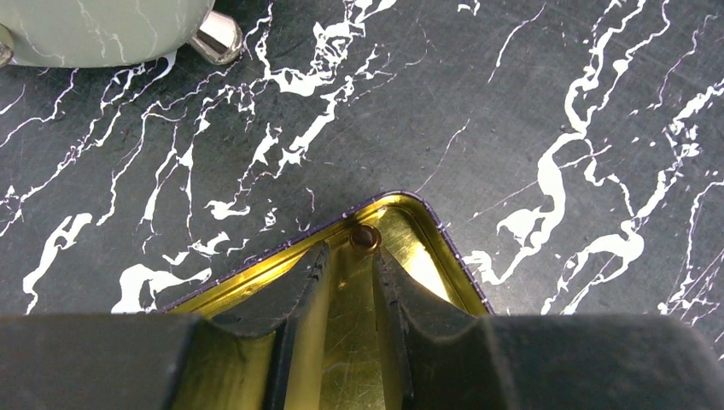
**Question:** What's the distance to the spot at pixel [186, 240] from the camera position?
**Answer:** 7.5 inches.

**Question:** What's the distance to the spot at pixel [399, 202] from the camera position?
**Answer:** 7.1 inches.

**Question:** What's the distance to the spot at pixel [707, 214] from the camera position?
**Answer:** 6.9 inches.

**Question:** What's the distance to the spot at pixel [71, 289] from the camera position?
**Answer:** 7.5 inches.

**Question:** What's the distance to the spot at pixel [420, 138] from the camera position?
**Answer:** 7.5 inches.

**Question:** What's the distance to the spot at pixel [68, 210] from the camera position?
**Answer:** 7.8 inches.

**Question:** What's the distance to the spot at pixel [127, 221] from the camera position?
**Answer:** 7.6 inches.

